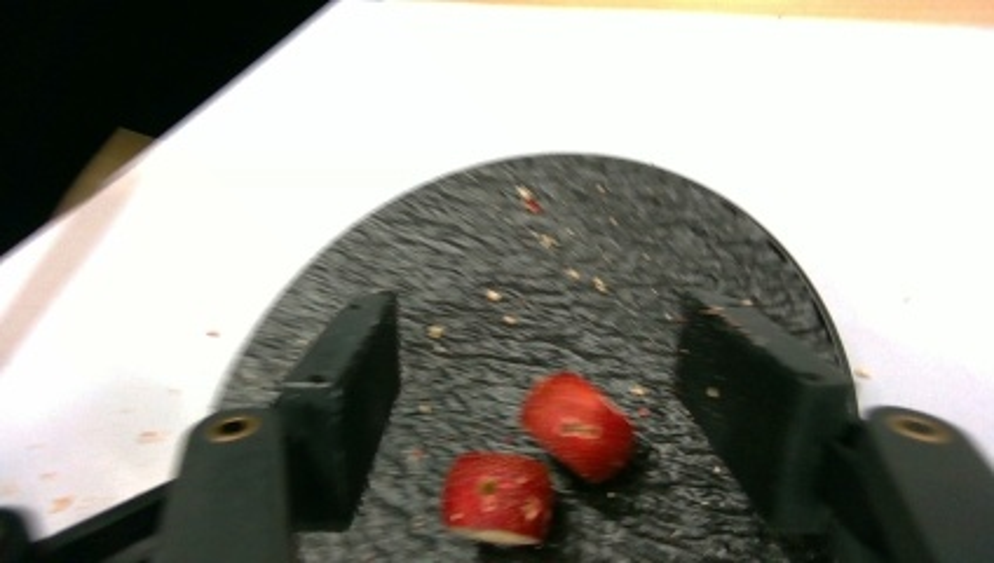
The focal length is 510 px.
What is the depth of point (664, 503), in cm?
13.4
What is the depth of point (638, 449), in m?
0.146
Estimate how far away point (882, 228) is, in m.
0.173
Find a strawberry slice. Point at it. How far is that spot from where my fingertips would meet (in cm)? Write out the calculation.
Where the fingertips would meet: pixel (536, 311), depth ~ 11.2 cm
Strawberry slice: pixel (498, 484), depth ~ 12.6 cm
Forward = object depth - fingertip depth = 12.6 - 11.2 = 1.4 cm
Right of the fingertips ~ -0.8 cm
Down from the fingertips ~ 4.4 cm
Total distance = sqrt(forward**2 + right**2 + down**2) = sqrt(1.4**2 + (-0.8)**2 + 4.4**2) = 4.7 cm
